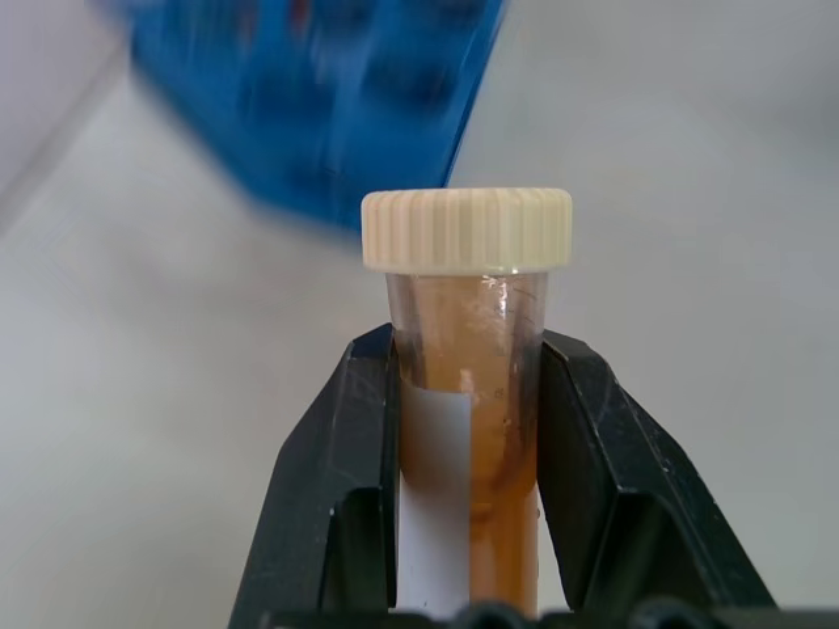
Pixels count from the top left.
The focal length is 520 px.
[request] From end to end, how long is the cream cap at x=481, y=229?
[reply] Around 1.3 in, longest side.
